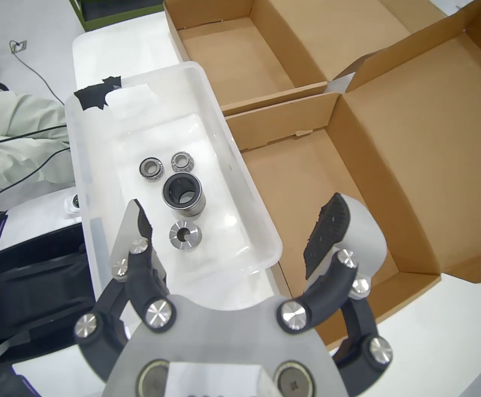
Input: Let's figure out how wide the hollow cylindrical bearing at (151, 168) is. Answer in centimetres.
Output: 3.8 cm.
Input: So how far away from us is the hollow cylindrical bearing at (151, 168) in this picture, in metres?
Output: 0.308 m.
